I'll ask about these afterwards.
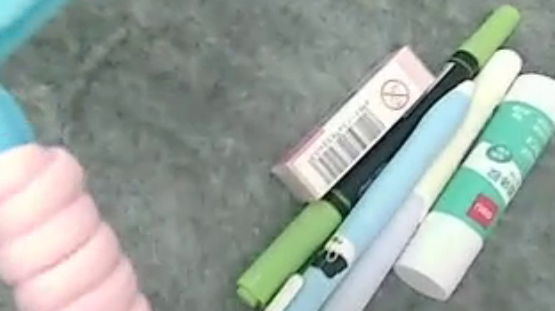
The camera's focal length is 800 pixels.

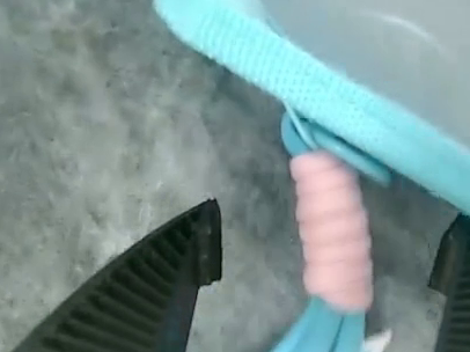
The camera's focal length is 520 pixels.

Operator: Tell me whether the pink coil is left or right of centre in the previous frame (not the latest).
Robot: left
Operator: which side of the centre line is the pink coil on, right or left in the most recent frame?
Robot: right
